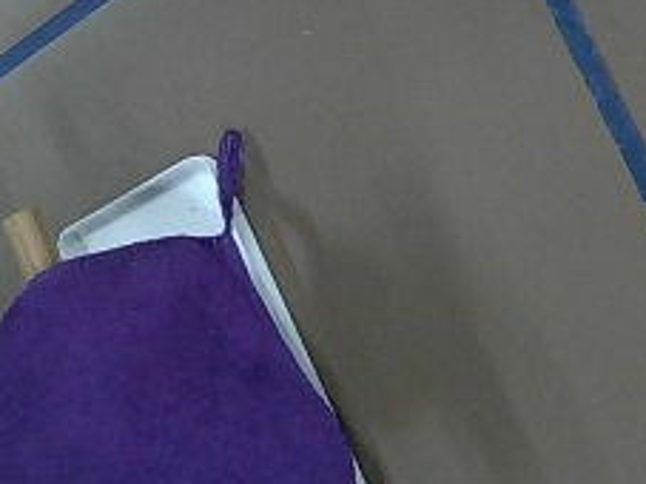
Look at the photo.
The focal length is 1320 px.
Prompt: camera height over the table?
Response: 18.4 inches

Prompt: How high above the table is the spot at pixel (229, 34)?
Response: 0.0 inches

